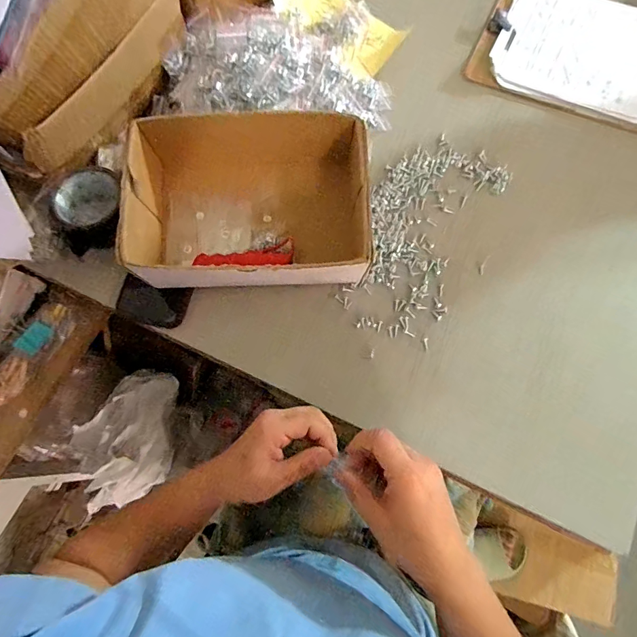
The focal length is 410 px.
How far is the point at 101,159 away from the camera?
1.784 ft

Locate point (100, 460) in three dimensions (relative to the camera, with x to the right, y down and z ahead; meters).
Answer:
(-0.390, 0.254, 0.726)

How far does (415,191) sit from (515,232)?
0.436ft

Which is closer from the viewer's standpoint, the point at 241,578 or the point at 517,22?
the point at 241,578

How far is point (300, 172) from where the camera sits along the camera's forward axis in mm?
467

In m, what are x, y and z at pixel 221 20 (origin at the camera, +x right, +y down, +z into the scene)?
(-0.137, -0.420, 0.572)

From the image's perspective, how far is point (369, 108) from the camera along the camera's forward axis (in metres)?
0.569

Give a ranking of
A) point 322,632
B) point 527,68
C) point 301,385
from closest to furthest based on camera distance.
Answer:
point 322,632 < point 301,385 < point 527,68

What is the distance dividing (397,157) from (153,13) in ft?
1.174

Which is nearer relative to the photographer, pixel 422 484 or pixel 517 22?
pixel 422 484

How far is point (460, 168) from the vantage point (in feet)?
1.765

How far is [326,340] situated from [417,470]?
0.642 ft

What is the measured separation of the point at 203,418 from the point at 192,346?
37.7 centimetres

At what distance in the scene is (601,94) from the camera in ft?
1.867

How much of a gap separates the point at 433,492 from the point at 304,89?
50.2cm

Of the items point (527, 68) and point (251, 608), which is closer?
point (251, 608)

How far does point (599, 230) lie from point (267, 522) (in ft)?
1.787

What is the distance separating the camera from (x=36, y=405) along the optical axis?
554 mm

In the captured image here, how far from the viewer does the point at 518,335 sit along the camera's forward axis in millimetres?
462

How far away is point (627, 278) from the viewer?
18.21 inches

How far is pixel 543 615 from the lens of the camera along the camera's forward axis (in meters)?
1.027

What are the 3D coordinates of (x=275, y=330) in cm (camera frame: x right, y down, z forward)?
(-5.1, 1.4, 47.9)

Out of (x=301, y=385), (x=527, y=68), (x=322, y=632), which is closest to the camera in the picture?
(x=322, y=632)
